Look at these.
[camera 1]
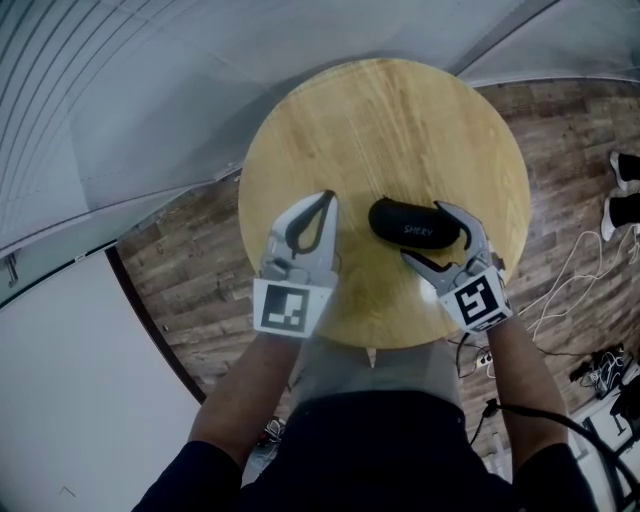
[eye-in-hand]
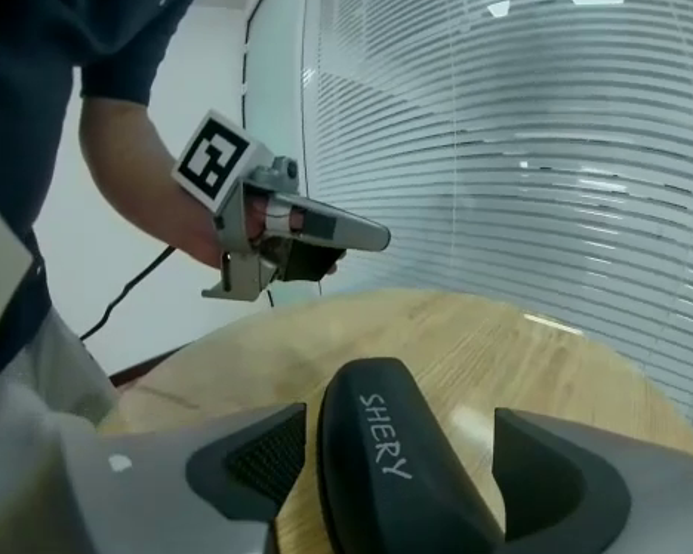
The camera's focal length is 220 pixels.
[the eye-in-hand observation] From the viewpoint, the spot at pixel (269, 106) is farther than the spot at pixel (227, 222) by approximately 80.1 centimeters.
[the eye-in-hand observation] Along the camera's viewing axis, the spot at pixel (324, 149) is 70.1 centimeters out.
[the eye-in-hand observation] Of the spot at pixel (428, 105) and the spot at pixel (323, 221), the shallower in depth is the spot at pixel (323, 221).
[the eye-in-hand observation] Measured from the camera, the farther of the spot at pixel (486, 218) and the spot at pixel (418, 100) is the spot at pixel (418, 100).
